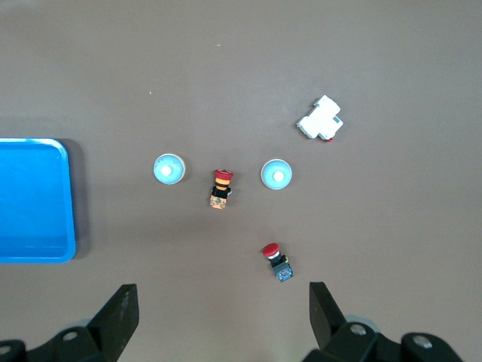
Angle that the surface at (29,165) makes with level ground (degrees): 1
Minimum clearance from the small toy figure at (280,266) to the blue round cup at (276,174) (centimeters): 12.3
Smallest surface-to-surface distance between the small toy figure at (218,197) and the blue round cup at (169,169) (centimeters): 6.3
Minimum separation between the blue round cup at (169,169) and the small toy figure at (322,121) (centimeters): 23.7
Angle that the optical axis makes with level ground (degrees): 81
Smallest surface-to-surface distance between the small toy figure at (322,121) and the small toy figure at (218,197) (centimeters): 15.9
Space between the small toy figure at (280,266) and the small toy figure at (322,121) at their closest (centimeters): 23.4
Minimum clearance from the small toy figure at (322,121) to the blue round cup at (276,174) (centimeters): 6.8
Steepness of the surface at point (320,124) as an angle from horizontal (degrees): 1
